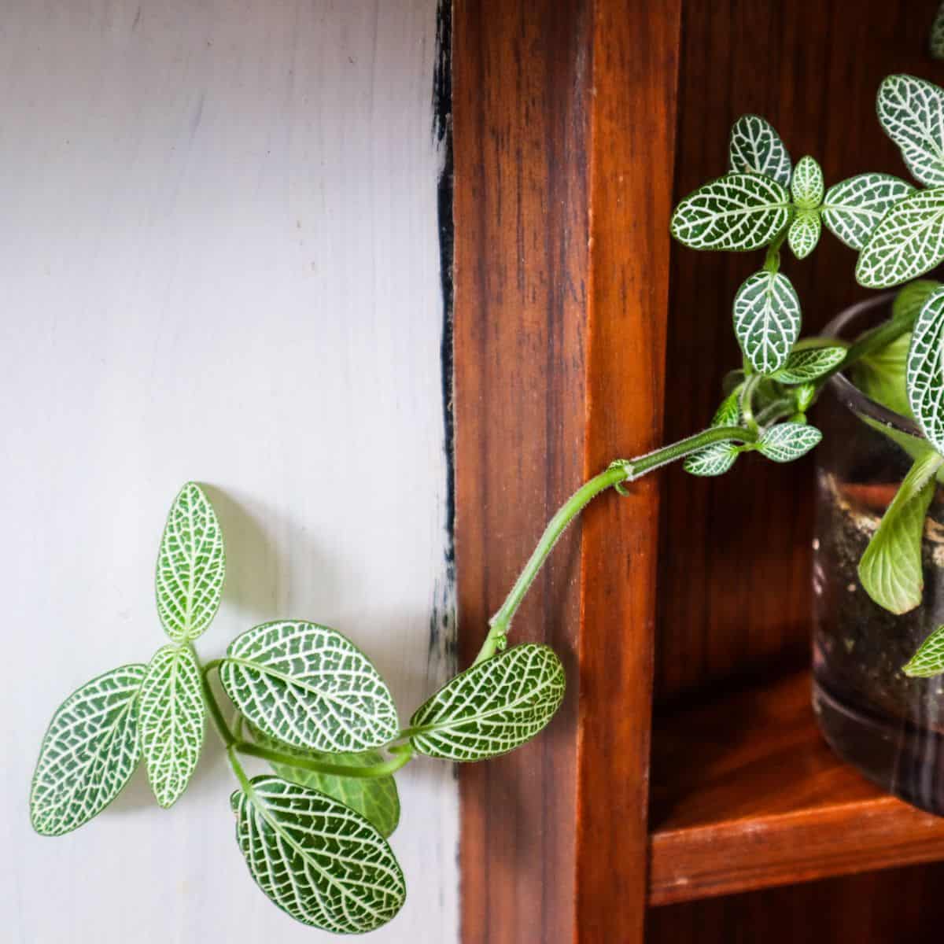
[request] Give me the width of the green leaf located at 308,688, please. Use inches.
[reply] 1.2 inches
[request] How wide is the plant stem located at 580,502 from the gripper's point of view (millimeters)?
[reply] 4 millimeters
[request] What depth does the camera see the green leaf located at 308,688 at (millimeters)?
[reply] 405 millimeters
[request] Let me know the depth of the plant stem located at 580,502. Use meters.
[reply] 0.414 meters
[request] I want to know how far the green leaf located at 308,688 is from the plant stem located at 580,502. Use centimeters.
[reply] 8.5 centimeters
